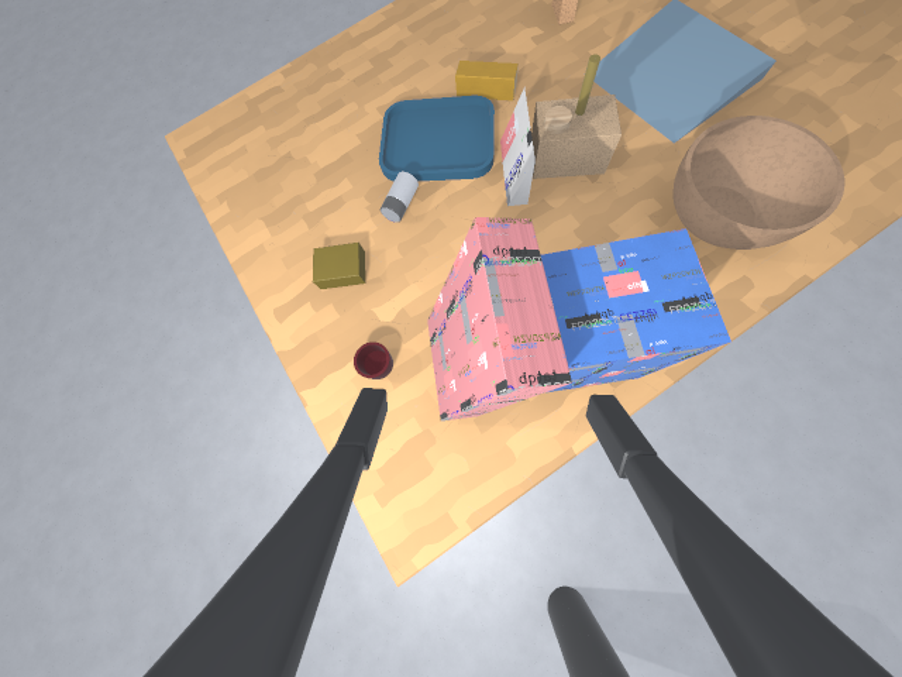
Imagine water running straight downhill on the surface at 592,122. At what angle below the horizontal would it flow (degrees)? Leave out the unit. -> 0
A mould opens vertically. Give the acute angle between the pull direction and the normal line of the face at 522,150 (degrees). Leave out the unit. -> 70
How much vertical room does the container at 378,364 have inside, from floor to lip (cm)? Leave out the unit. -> 1.7
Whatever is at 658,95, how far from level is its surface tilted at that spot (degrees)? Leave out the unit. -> 9
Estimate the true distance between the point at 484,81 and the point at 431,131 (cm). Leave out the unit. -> 8.5
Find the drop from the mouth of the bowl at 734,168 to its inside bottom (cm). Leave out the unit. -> 5.7
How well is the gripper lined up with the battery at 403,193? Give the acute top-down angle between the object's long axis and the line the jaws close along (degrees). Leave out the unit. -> 69
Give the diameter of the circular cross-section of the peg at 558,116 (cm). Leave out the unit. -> 2.6
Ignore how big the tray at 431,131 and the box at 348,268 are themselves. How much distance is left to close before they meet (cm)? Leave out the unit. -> 9.9
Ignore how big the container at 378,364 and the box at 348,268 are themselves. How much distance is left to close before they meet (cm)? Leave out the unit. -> 7.6
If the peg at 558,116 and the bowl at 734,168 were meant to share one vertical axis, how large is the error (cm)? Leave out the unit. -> 18.6
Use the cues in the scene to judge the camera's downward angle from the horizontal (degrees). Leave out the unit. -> 73
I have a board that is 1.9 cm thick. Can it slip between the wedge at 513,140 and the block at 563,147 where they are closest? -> No.
